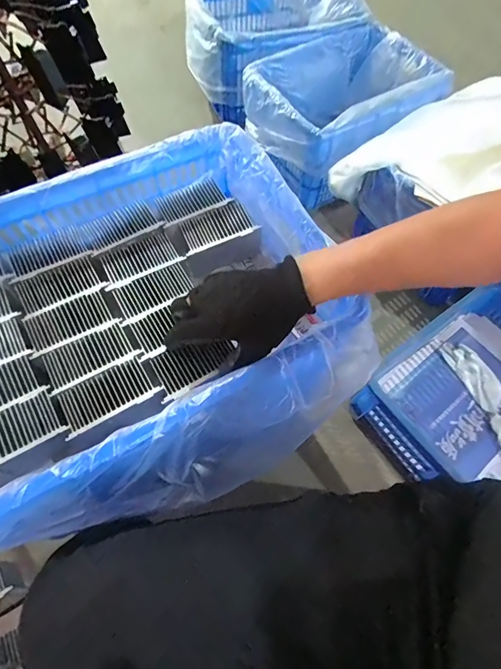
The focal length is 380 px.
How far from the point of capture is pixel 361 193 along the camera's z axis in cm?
98.4

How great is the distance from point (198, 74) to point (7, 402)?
1211 millimetres

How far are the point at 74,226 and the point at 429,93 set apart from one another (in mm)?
991

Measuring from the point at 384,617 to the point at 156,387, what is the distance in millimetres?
298

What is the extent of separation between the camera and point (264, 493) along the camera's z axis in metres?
0.809

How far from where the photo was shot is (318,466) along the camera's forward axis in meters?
0.823

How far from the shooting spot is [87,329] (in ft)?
1.513

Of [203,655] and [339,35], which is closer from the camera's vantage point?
[203,655]

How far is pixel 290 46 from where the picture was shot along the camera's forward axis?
112.2 centimetres

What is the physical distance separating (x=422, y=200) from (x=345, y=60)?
2.183 feet

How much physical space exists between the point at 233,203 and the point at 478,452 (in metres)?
0.752

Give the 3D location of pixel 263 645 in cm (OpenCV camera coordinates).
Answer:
(1.0, 25.4, 31.3)

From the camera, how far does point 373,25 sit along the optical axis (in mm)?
1179

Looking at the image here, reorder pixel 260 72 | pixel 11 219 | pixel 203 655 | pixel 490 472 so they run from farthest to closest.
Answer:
1. pixel 260 72
2. pixel 490 472
3. pixel 11 219
4. pixel 203 655

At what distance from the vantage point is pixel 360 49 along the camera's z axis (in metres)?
1.202

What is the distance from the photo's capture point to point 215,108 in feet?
4.358

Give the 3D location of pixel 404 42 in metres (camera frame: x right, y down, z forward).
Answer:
(0.444, -0.840, 1.100)

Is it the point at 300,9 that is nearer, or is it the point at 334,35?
the point at 334,35

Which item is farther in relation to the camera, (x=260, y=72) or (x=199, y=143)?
(x=260, y=72)

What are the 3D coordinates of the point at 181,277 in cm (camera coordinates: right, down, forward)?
(-9.0, -7.4, 49.8)

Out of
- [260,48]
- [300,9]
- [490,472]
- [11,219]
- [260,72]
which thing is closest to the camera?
[11,219]

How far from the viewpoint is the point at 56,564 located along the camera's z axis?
0.997 feet

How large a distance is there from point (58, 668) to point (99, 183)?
0.491m
